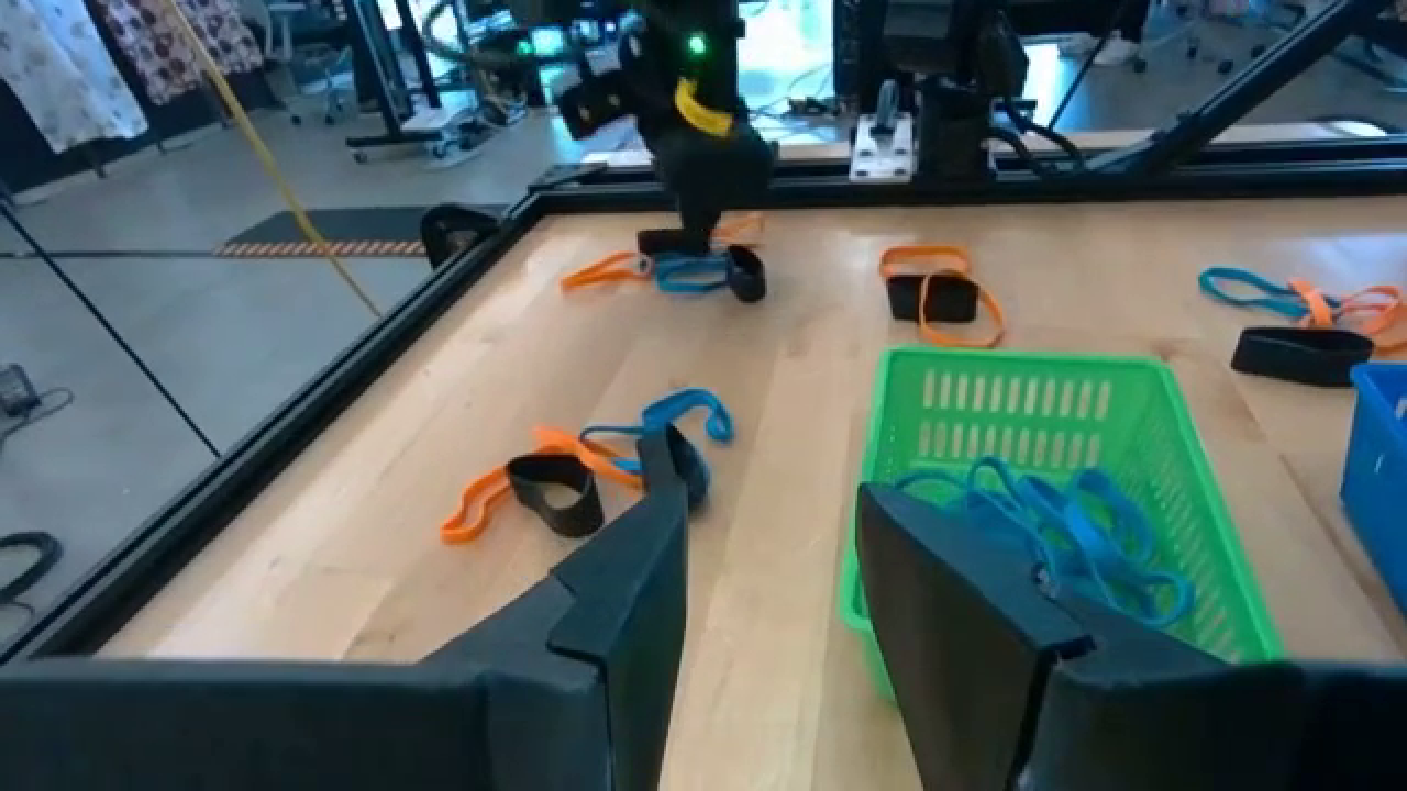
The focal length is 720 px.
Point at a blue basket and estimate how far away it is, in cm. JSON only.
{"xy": [1375, 471], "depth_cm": 25.5}
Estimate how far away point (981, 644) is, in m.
0.069
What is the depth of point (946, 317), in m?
0.432
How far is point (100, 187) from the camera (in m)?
4.255
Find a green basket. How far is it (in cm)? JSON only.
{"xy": [1062, 414], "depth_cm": 30.4}
